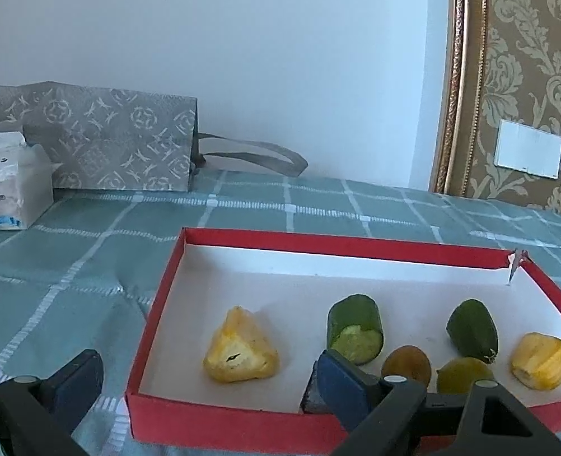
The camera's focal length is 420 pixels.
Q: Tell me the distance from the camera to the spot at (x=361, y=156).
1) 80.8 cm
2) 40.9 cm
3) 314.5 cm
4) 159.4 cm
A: 1)
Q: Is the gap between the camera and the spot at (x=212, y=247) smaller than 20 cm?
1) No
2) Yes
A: 1)
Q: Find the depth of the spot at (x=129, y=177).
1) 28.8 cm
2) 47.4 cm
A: 2)
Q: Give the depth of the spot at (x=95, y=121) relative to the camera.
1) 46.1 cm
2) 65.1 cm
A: 1)
